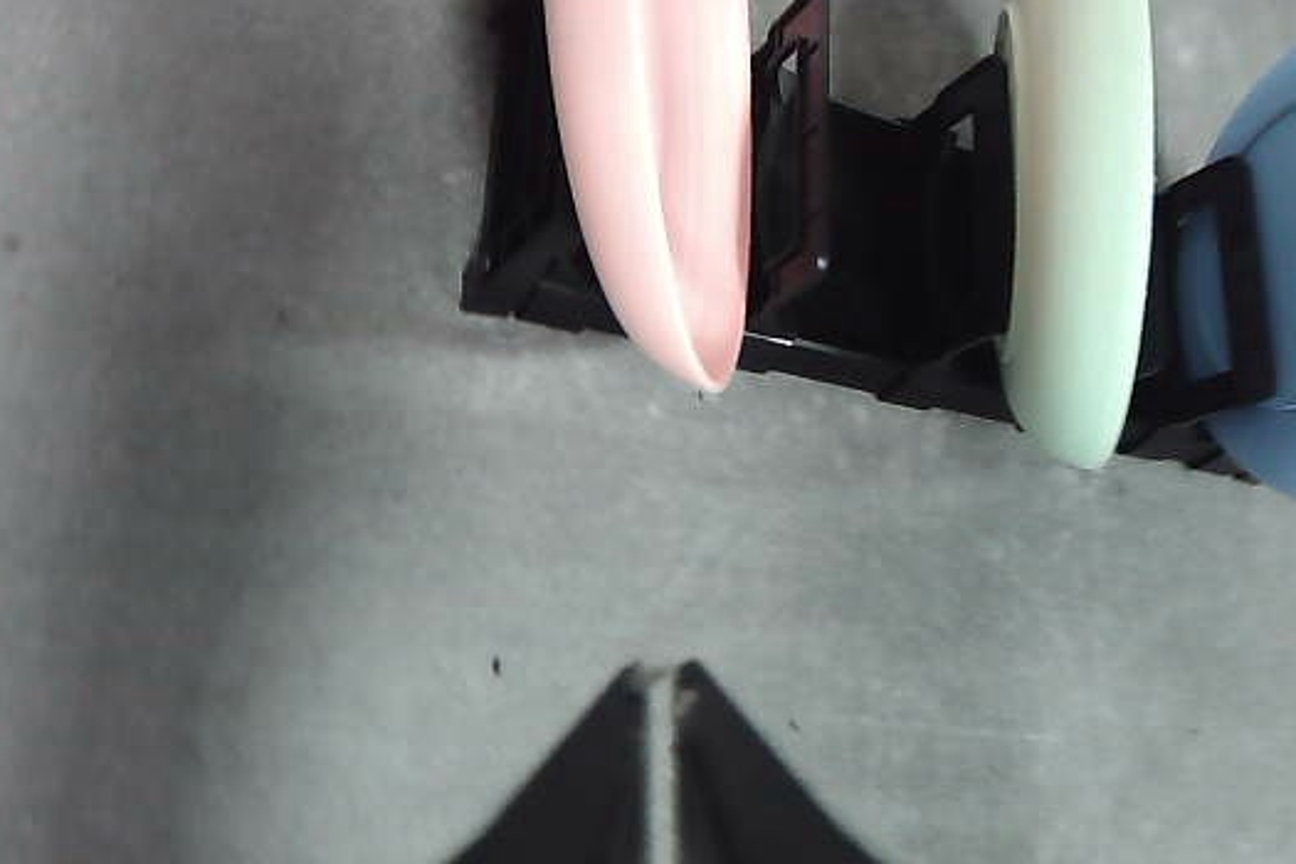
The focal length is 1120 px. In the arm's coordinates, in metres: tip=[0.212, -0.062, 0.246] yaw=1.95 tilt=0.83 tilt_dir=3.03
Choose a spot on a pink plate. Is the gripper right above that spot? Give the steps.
Pink plate: pixel (650, 85)
Going straight down, the gripper lands at: (293, 790)
Gap right in the image ≈ 0.037 m
Gap up in the image ≈ 0.147 m
Image right, in the arm's axes = (cos(yaw), sin(yaw)) = (cos(1.95), sin(1.95)) = (-0.370, 0.929)
Image up, in the arm's axes = (-sin(yaw), cos(yaw)) = (-0.929, -0.370)
Move = gap right * image right + gap up * image up = 0.037 * (-0.370, 0.929) + 0.147 * (-0.929, -0.370) = (-0.150, -0.020) m
Goal = tip + move = (0.212, -0.062) + (-0.150, -0.020) = (0.062, -0.082) m
Distance to move = sqrt((-0.150)^2 + (-0.020)^2) = 0.151 m
Lined up (within 0.02 m)? 0.151 >= 0.02, so no
